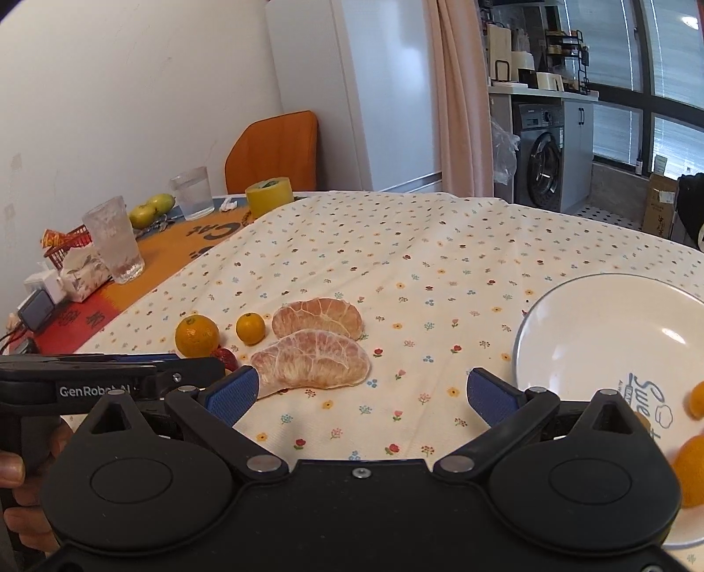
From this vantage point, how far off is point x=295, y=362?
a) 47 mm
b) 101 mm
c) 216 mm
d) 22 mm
c
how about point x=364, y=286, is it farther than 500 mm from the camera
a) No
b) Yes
a
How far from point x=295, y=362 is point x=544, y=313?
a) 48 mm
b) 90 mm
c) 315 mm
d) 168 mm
d
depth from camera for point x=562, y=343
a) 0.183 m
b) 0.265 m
a
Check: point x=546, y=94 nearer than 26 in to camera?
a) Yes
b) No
b
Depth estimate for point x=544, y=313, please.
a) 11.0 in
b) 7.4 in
b
